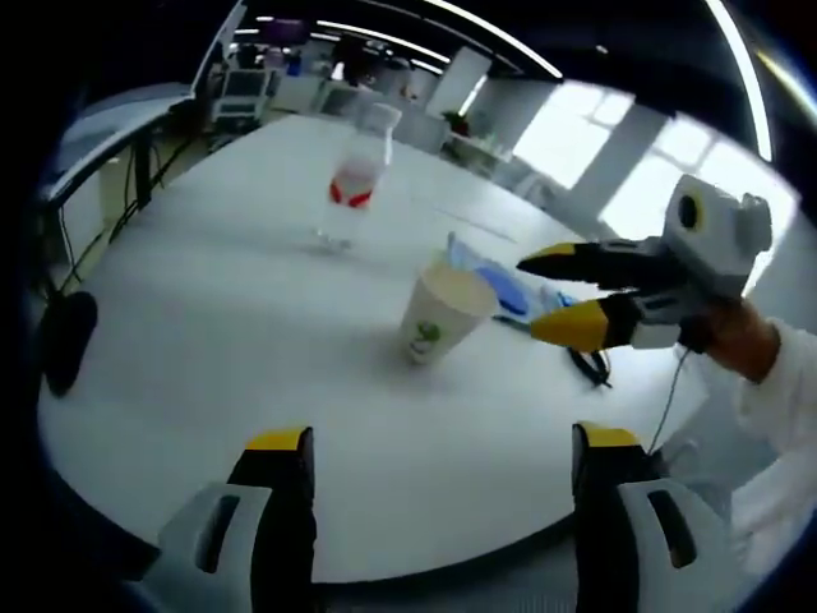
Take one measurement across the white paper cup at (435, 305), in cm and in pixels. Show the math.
Actual size ≈ 5.9 cm
Edge pixels: (416, 281), (462, 337)
Size in the image = sqrt((462 - 416)^2 + (337 - 281)^2) = 72 px
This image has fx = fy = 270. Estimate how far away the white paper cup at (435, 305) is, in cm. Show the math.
Depth = focal length * actual size / size in the image = 270 * 5.9 / 72 = 22.1 cm
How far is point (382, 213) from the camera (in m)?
0.427
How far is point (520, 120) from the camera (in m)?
3.693
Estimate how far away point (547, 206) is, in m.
2.782
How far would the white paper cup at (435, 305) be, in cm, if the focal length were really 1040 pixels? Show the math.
Depth = focal length * actual size / size in the image = 1040 * 5.9 / 72 = 85.2 cm
